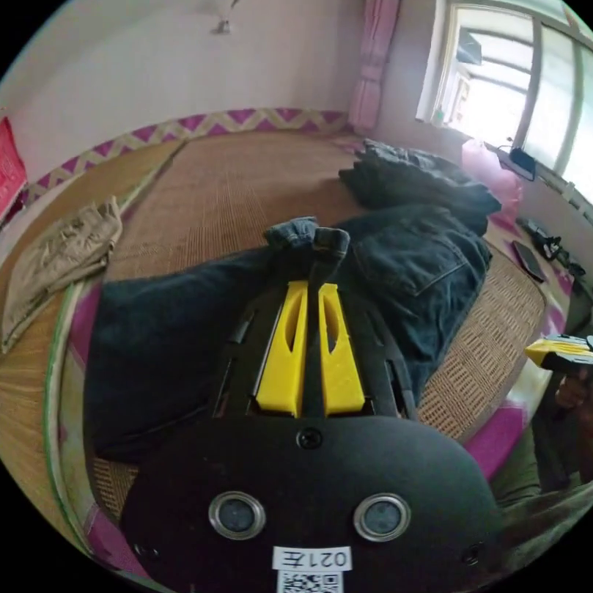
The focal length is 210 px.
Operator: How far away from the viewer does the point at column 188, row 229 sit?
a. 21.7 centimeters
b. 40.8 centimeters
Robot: b
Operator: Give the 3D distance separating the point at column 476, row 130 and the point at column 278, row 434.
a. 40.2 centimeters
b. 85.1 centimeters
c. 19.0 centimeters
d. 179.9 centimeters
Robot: d
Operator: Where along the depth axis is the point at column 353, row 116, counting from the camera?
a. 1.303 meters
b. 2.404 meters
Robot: a
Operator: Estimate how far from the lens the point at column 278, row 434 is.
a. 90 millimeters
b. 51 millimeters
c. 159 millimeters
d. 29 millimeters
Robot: b
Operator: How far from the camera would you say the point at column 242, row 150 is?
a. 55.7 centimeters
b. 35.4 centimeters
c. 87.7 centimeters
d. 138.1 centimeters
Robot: c
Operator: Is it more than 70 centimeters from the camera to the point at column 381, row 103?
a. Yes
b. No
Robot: a
